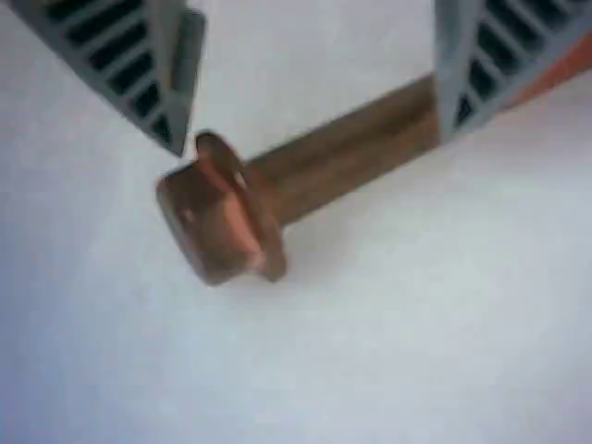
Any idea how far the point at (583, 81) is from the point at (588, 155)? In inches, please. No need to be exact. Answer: 1in.
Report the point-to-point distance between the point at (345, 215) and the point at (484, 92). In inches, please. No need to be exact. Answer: 3in.
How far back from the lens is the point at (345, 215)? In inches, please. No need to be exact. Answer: 6in.
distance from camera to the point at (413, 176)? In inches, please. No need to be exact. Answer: 6in.
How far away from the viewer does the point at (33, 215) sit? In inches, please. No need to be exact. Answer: 6in.
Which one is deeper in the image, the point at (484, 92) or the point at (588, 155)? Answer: The point at (588, 155).
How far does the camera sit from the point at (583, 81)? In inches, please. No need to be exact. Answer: 5in.
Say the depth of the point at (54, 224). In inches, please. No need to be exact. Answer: 6in.
